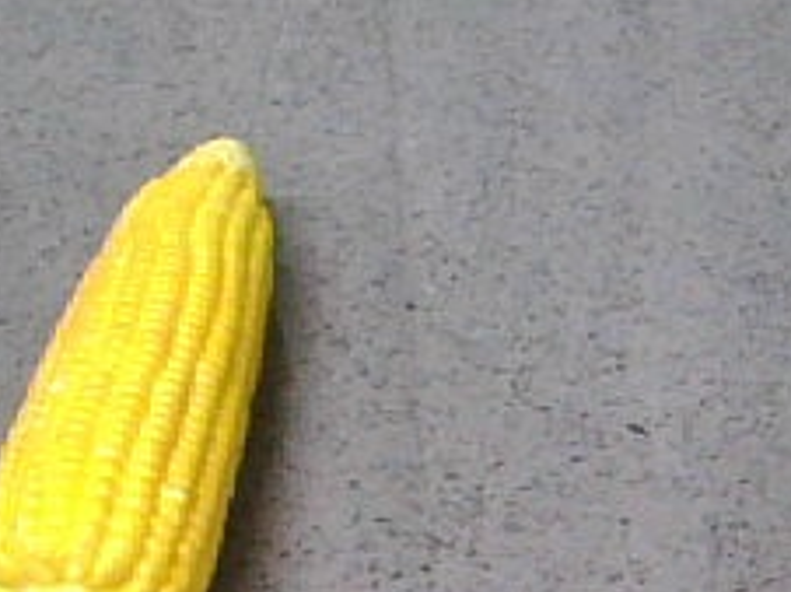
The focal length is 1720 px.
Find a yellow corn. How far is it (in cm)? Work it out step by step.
Pixel: (92, 541)
Edges: (35, 378), (242, 430)
Size in the image = √((242 − 35)² + (430 − 378)²) = 213 px
Physical size ≈ 4.7 cm
Distance = focal length × physical size / size in the image = 1720 × 4.7 / 213 = 38.0 cm
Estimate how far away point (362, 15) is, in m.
0.595
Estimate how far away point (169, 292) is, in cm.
41.3
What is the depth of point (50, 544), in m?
0.353
